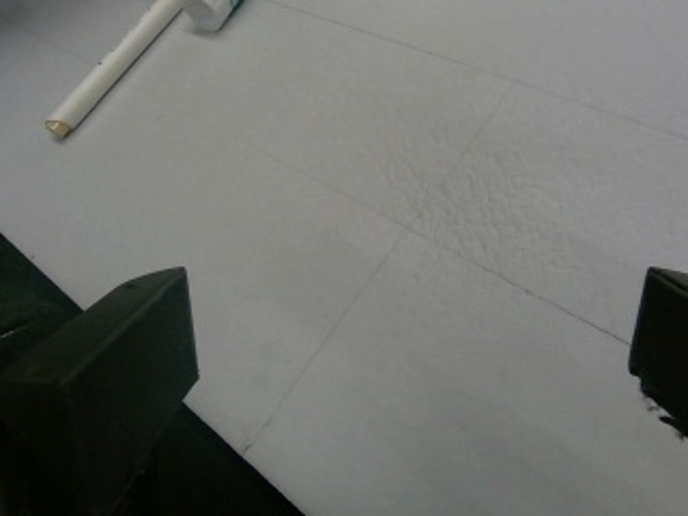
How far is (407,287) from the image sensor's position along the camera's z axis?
0.19m

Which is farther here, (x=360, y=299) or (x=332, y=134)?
(x=332, y=134)

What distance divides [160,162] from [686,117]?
249mm

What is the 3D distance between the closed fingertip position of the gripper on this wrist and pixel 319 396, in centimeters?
8.3

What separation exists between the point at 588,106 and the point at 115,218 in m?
0.23

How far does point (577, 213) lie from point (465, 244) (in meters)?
0.05

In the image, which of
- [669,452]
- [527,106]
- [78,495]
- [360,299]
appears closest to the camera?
[78,495]

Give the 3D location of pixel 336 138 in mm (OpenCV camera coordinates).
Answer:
(-3, -58, 229)

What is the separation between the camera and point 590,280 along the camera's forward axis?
0.17 m

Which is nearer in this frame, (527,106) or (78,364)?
(78,364)

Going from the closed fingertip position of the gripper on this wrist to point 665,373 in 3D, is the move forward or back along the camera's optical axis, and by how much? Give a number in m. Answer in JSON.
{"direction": "back", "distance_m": 0.027}

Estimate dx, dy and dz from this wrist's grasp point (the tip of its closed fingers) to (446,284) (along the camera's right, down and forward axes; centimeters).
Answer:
(2.6, 0.4, 7.1)

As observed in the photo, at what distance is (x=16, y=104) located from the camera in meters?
0.30

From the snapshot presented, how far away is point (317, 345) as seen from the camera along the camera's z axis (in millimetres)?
185

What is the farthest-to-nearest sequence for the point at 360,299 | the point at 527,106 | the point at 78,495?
the point at 527,106 > the point at 360,299 > the point at 78,495

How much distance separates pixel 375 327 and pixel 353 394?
0.03m

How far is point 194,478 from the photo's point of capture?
0.17 metres

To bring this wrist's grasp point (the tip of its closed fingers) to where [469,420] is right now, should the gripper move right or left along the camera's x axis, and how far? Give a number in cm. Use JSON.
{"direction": "right", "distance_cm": 2.9}

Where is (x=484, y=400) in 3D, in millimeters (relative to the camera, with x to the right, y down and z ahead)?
(50, 50, 161)

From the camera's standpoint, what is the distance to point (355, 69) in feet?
0.81

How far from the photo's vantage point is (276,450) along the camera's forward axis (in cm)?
17.2

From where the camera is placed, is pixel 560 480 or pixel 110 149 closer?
pixel 560 480

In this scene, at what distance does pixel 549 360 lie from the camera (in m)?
0.16

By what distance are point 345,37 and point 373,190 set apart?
105mm

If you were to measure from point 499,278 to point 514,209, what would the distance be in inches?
1.25

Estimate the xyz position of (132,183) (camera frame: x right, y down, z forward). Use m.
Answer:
(-0.109, -0.039, 0.248)

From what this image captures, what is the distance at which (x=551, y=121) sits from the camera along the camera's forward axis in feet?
0.67
